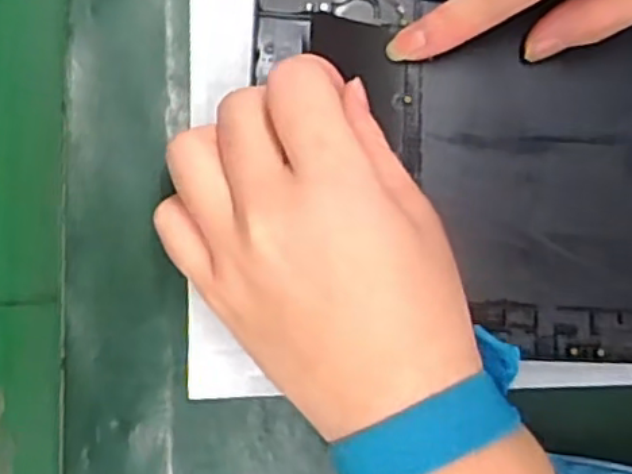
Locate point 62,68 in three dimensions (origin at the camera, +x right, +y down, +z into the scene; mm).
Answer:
(-98, -65, 298)

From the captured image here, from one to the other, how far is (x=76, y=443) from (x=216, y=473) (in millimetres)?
52

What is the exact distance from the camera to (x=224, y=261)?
261 millimetres

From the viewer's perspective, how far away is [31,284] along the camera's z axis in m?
0.301

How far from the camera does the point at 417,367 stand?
0.247 metres

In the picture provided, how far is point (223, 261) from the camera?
0.261 metres

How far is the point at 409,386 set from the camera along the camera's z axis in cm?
24.8

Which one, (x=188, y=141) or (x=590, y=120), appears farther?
(x=590, y=120)

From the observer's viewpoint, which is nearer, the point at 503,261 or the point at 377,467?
the point at 377,467

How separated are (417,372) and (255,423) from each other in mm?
84

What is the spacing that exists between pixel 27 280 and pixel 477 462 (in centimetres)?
17.4

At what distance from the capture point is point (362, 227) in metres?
0.238

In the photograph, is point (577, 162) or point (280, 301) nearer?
point (280, 301)

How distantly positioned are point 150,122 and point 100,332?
8.2 centimetres

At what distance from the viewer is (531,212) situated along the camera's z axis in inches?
12.53

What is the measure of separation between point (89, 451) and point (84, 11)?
0.165 meters

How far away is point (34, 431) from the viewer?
0.299 meters

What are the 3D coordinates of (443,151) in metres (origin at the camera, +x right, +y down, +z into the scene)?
(0.050, -0.034, 0.314)

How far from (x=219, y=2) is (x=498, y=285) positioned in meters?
0.156

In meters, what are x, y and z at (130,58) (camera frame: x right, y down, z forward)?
(-0.072, -0.069, 0.301)

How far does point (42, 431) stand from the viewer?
11.78 inches
